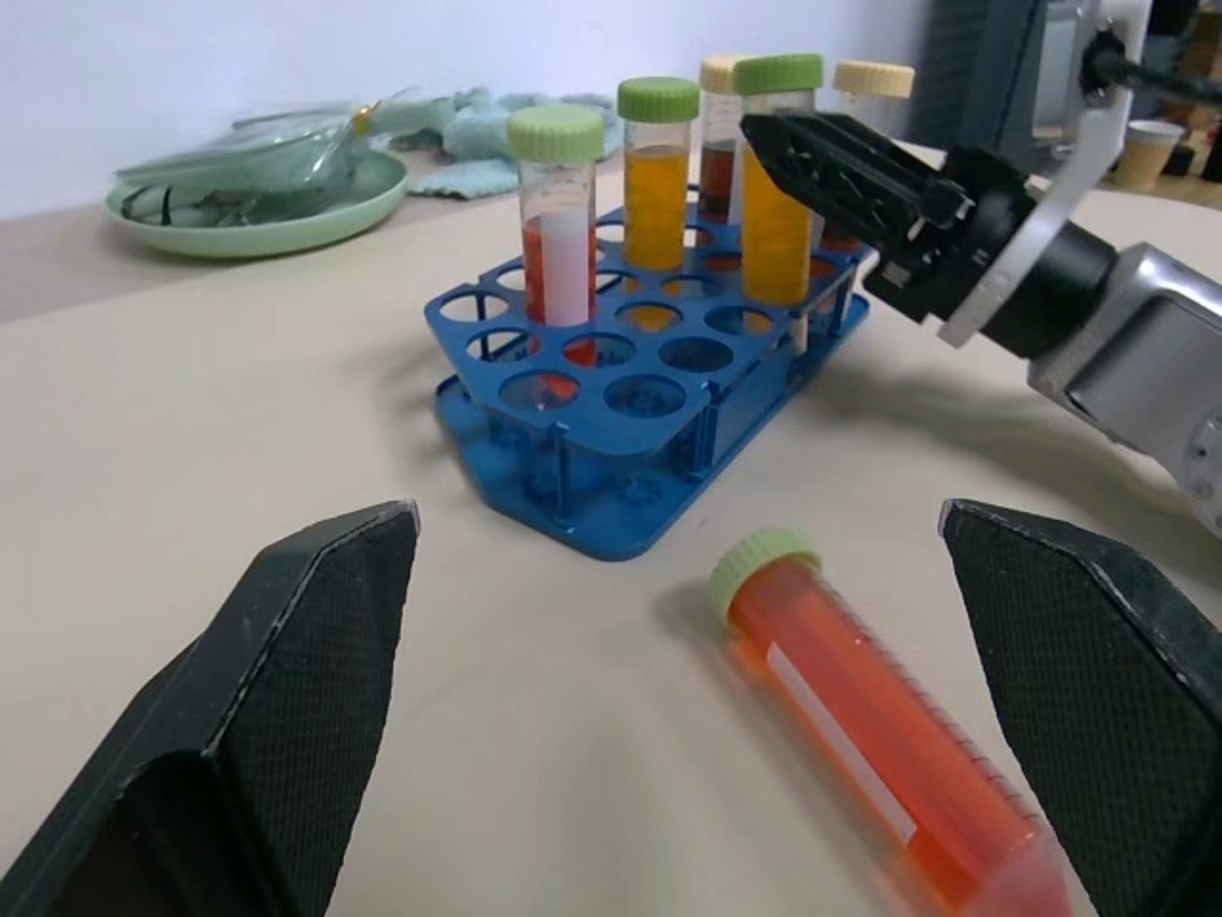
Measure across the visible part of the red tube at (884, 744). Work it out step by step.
Actual size ~ 2.8 cm
Opposite edges: (844, 777), (934, 705)
Size in pixels = sqrt((934 - 844)**2 + (777 - 705)**2) = 115 px
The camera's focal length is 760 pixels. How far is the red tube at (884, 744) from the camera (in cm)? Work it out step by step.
Depth = focal length * actual size / size in pixels = 760 * 2.8 / 115 = 18.5 cm
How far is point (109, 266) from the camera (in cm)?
45.5
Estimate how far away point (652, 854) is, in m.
0.172
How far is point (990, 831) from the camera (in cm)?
15.6
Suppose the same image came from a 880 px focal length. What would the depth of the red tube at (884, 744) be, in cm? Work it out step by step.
Depth = focal length * actual size / size in pixels = 880 * 2.8 / 115 = 21.4 cm
